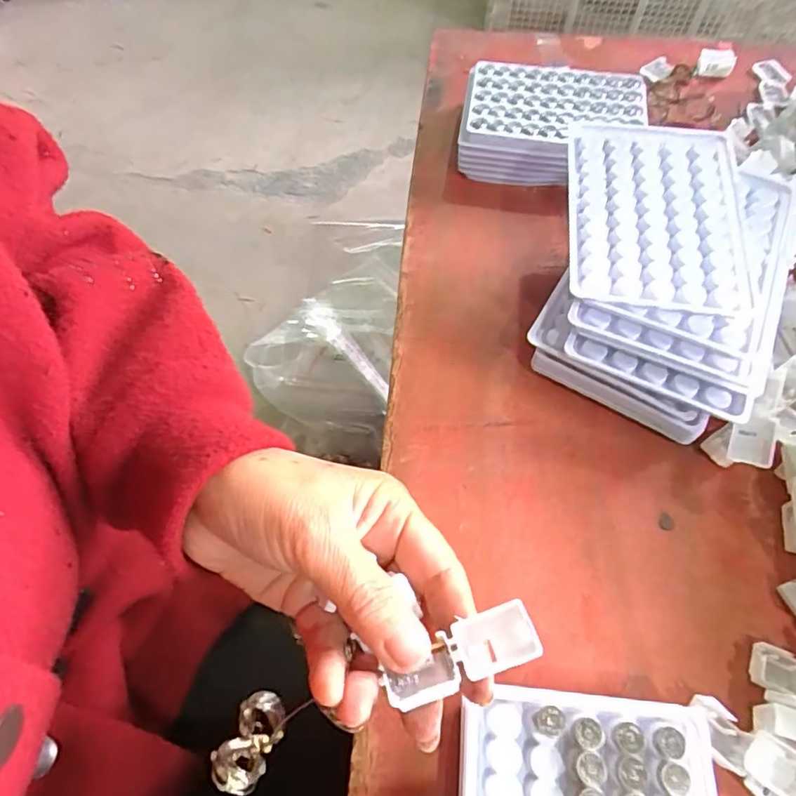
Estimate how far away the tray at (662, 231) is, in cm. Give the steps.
Endpoints: (662, 127), (662, 309)
Physical size ≈ 9.8 cm
Size in pixels = 309 - 127 = 182 px
Focal length ≈ 550 px
Depth = focal length * physical size / size in pixels = 550 * 9.8 / 182 = 29.6 cm
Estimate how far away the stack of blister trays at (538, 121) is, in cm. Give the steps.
Endpoints: (462, 109), (648, 123)
Physical size ≈ 13.2 cm
Size in pixels = sqrt((648 - 462)^2 + (123 - 109)^2) = 187 px
Depth = focal length * physical size / size in pixels = 550 * 13.2 / 187 = 38.8 cm
